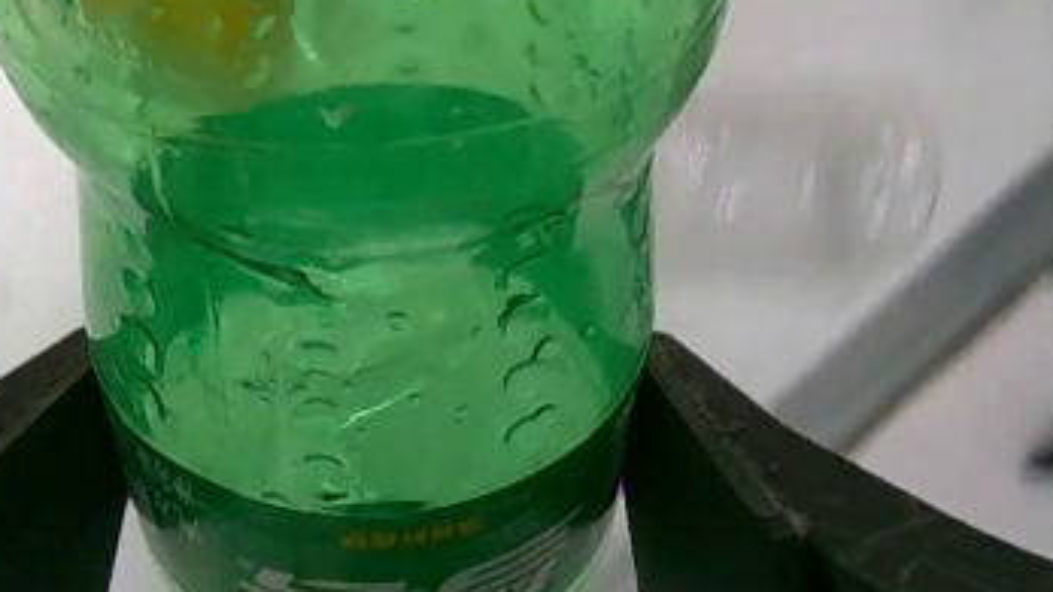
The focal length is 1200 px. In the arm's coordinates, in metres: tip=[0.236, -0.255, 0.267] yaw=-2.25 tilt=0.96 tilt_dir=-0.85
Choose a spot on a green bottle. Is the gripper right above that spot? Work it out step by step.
Green bottle: at (353, 119)
Spot straight below the gripper: (377, 355)
Error right in the image ≈ -0.014 m
Error up in the image ≈ 0.022 m
Image right, in the arm's axes = (cos(yaw), sin(yaw)) = (cos(-2.25), sin(-2.25)) = (-0.628, -0.778)
Image up, in the arm's axes = (-sin(yaw), cos(yaw)) = (0.778, -0.628)
Move = error right × image right + error up × image up = -0.014 × (-0.628, -0.778) + 0.022 × (0.778, -0.628) = (0.026, -0.003) m
Target = tip + move = (0.236, -0.255) + (0.026, -0.003) = (0.262, -0.258) m
Distance to move = √(0.026² + (-0.003)²) = 0.026 m
Lined up (within 0.02 m)? 0.026 ≥ 0.02, so no
